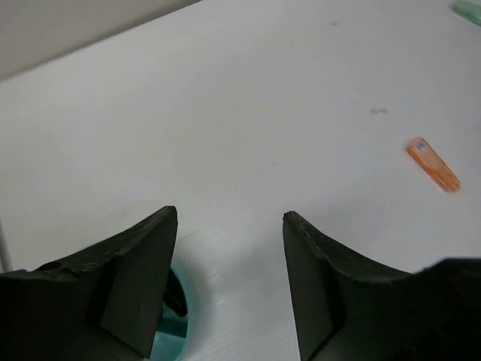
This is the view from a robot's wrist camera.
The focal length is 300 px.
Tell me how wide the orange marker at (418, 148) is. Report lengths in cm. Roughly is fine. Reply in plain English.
To fit around the orange marker at (418, 148), the fingers should spread 3 cm.

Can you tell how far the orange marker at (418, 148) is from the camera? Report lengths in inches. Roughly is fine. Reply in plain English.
The distance from the camera to the orange marker at (418, 148) is 16 in.

